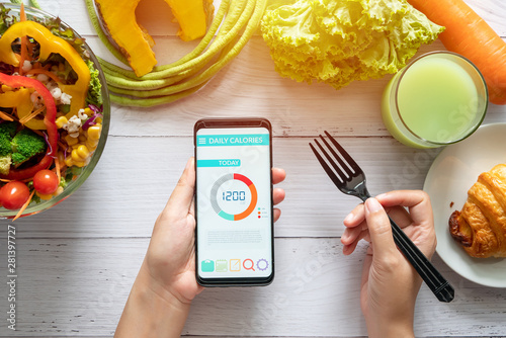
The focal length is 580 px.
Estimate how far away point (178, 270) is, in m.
0.514
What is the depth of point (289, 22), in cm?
50.9
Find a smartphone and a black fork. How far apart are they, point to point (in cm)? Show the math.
Smartphone: pixel (234, 202), depth: about 50.5 cm
Black fork: pixel (358, 188), depth: about 52.7 cm
Offset across the image: about 11.4 cm
Depth offset = 52.7 - 50.5 = 2.2 cm
Total distance = sqrt(offset across the image^2 + depth offset^2) = sqrt(11.4^2 + 2.2^2) = 11.6 cm
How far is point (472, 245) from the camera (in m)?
0.527
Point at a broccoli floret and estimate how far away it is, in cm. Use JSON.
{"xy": [26, 146], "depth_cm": 46.9}
